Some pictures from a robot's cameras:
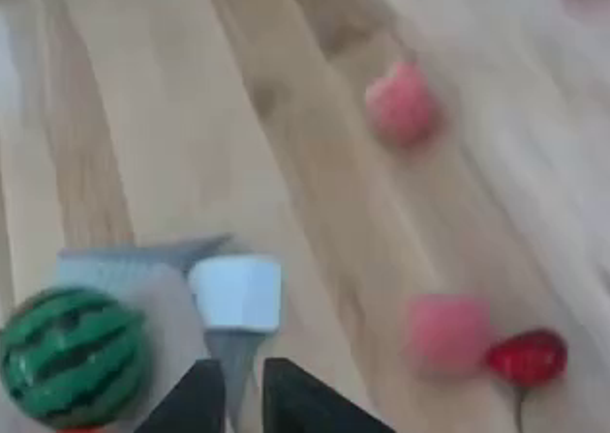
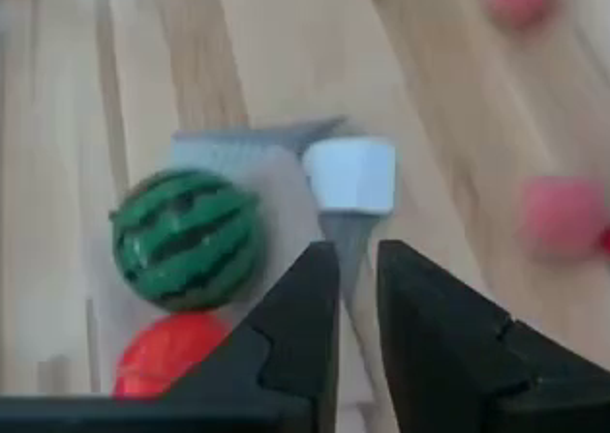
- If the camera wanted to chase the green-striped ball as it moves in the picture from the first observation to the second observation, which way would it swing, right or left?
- right
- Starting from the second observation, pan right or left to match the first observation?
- right
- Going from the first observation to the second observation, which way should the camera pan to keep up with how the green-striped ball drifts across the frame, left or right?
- right
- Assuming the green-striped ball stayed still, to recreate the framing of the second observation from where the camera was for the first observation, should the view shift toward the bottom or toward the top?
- toward the bottom
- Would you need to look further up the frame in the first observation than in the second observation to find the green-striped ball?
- no
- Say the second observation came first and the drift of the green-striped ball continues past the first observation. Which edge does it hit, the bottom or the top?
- the bottom
